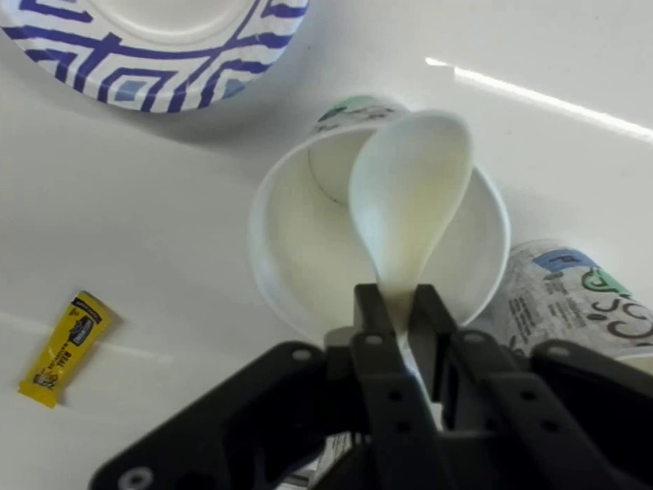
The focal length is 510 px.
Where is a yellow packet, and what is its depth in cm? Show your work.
Pixel: (66, 348)
Edge pixels: (49, 340), (79, 360)
Size in the image = √((79 - 49)² + (360 - 340)²) = 36 px
Actual size ≈ 2.4 cm
Depth = focal length × actual size / size in the image = 510 × 2.4 / 36 = 34.0 cm
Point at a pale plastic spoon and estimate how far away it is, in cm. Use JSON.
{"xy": [411, 182], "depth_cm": 15.1}
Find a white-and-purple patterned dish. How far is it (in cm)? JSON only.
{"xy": [173, 72], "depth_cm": 23.4}
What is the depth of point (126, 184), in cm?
29.0
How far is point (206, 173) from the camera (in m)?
0.283
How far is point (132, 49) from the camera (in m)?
0.241
